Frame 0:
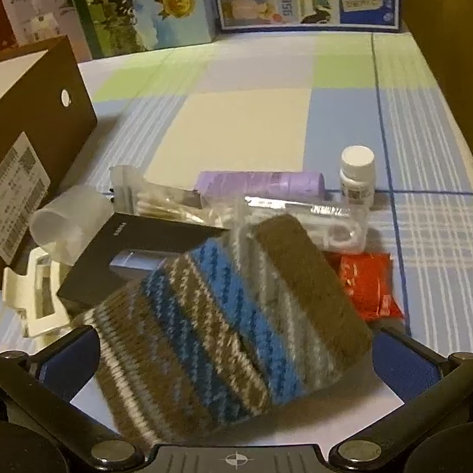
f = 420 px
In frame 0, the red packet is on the right.
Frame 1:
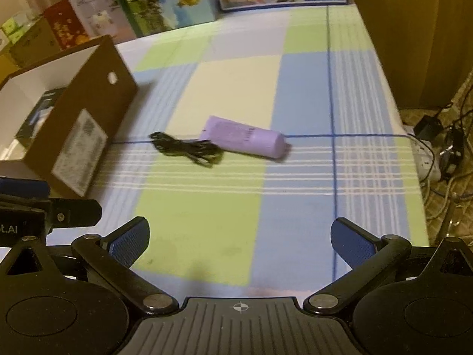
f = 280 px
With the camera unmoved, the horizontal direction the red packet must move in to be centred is right.
